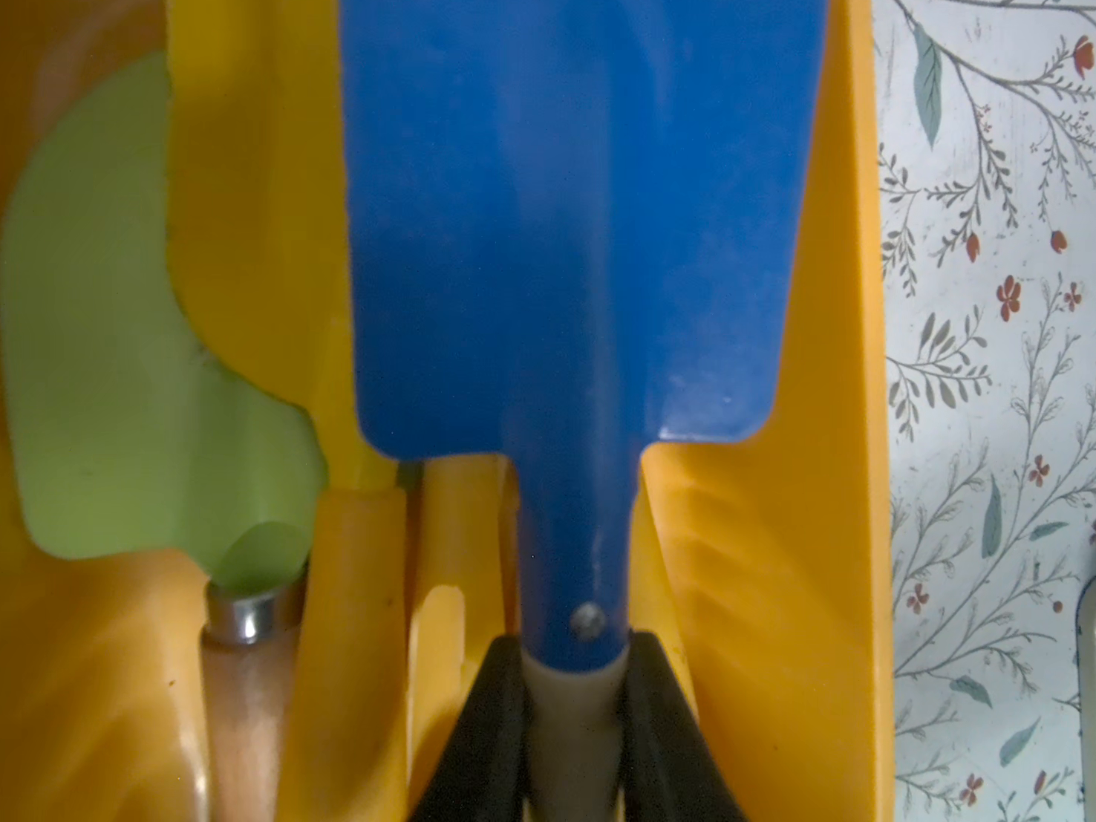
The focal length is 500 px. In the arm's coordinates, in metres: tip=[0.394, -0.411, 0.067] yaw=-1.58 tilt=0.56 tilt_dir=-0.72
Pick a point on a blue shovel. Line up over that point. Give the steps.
Blue shovel: at (580, 81)
Where the gripper would land: (566, 657)
Error right in the image ≈ -0.007 m (measured parallel to the ground, though from here the point appears right of the landing spot)
Error up in the image ≈ 0.088 m
Image right, in the arm's axes = (cos(yaw), sin(yaw)) = (cos(-1.58), sin(-1.58)) = (-0.009, -1.000)
Image up, in the arm's axes = (-sin(yaw), cos(yaw)) = (1.000, -0.009)
Move = error right × image right + error up × image up = -0.007 × (-0.009, -1.000) + 0.088 × (1.000, -0.009) = (0.088, 0.006) m
Goal = tip + move = (0.394, -0.411) + (0.088, 0.006) = (0.482, -0.405) m
Length of the move = √(0.088² + 0.006²) = 0.088 m
Lined up already (within 0.02 m)? 0.088 ≥ 0.02, so no
